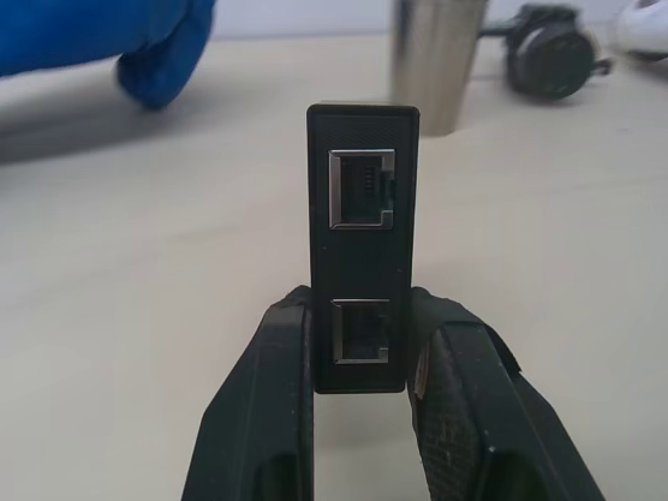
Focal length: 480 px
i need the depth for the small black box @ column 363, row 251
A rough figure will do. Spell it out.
four inches
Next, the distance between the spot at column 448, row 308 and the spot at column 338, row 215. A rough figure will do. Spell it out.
one inch
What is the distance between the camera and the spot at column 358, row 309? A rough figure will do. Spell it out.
four inches
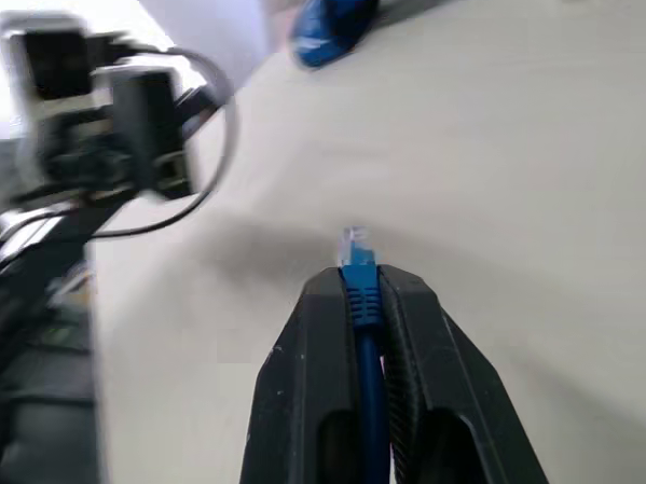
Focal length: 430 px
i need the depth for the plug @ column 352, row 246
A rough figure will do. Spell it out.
four inches
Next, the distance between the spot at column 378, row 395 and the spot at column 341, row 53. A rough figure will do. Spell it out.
twenty-two inches
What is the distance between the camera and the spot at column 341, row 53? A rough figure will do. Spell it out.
twenty-two inches
